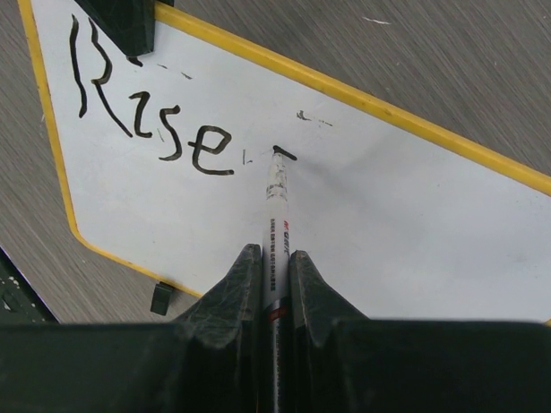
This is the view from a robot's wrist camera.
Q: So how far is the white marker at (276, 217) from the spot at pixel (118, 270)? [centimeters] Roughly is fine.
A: I'd say 23 centimeters.
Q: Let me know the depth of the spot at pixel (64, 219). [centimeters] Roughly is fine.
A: The spot at pixel (64, 219) sits about 33 centimeters away.
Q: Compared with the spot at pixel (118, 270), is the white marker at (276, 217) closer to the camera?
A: yes
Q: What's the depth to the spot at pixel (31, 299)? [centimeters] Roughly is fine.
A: About 33 centimeters from the camera.
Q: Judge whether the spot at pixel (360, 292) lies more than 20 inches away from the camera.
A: no
